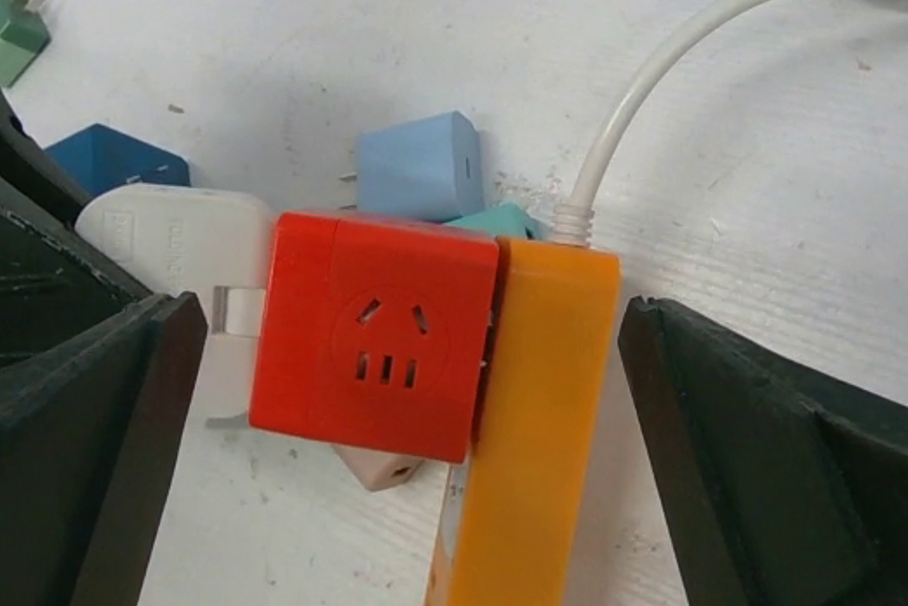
farther from the fingertips — the red cube socket or the light blue plug @ x=416, y=155?
light blue plug
Would you say the green plug @ x=7, y=13 or the white plug @ x=186, y=235 is closer to the gripper's fingertips?
white plug
